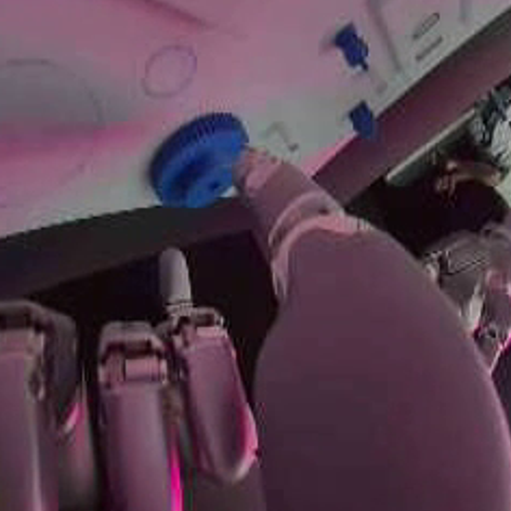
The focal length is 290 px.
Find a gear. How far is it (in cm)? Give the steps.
Location: (198, 163)
Edge pixels: (153, 185), (248, 138)
Span in pixels = sqrt((248 - 153)**2 + (185 - 138)**2) = 106 px
Physical span ~ 5.8 cm
Depth = focal length * physical span / span in pixels = 290 * 5.8 / 106 = 15.9 cm
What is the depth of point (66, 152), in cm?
10.2
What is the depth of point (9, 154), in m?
0.082
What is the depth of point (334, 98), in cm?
20.0
